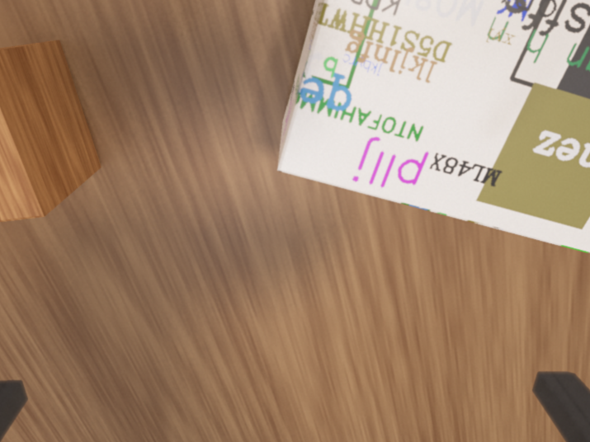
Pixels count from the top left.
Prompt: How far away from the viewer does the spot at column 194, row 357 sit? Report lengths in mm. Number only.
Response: 251

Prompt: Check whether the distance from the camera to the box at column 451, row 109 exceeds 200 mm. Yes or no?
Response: No

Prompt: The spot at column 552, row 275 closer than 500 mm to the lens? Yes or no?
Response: Yes

